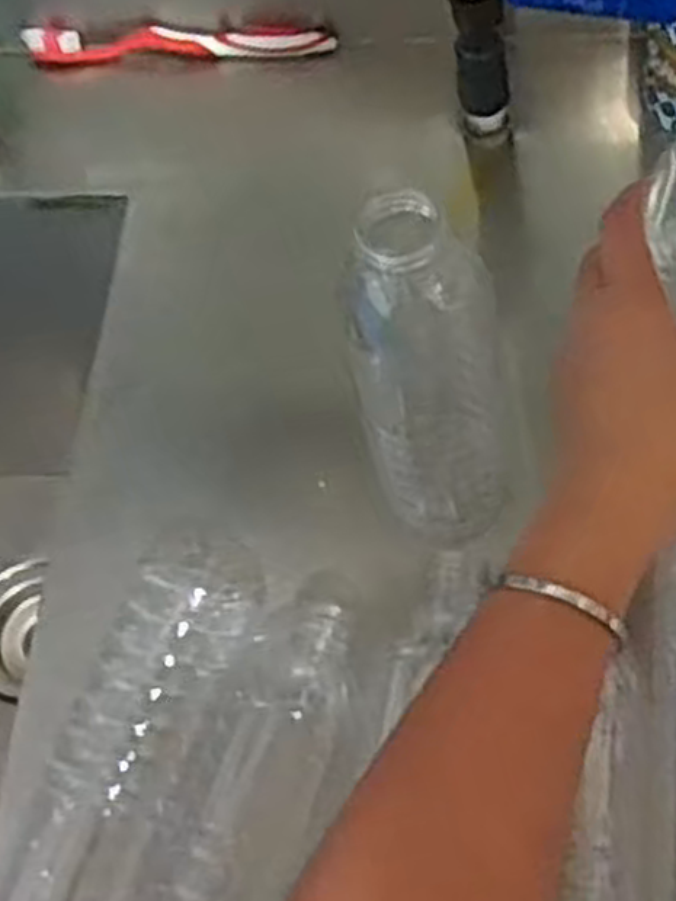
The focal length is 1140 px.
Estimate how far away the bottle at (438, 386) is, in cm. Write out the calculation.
Edge pixels: (401, 188), (452, 541)
Physical size across the view ≈ 14.7 cm
Size in pixels = √((452 − 401)² + (541 − 188)²) = 357 px
Distance = focal length × physical size ÷ size in pixels = 1140 × 14.7 ÷ 357 = 46.9 cm
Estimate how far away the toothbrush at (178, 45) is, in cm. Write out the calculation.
Edge pixels: (23, 45), (339, 45)
Physical size across the view ≈ 19.2 cm
Size in pixels = 339 − 23 = 316 px
Distance = focal length × physical size ÷ size in pixels = 1140 × 19.2 ÷ 316 = 69.3 cm
